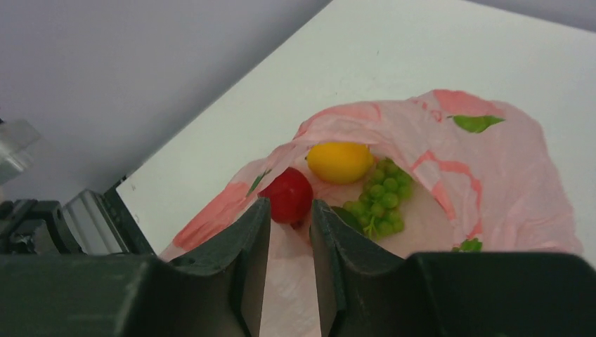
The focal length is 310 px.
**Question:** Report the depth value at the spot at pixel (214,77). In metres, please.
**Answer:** 0.643m

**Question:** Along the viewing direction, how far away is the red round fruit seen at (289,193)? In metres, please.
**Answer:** 0.381m

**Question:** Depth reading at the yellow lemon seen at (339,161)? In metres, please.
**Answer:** 0.408m

